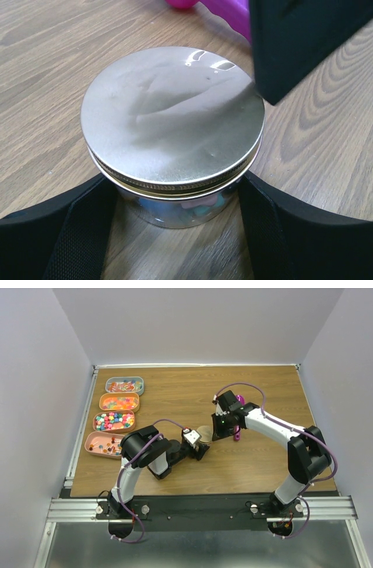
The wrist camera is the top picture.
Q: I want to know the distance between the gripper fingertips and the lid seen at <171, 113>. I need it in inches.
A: Around 2.3 inches.
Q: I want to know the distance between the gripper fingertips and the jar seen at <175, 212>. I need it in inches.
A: Around 1.7 inches.
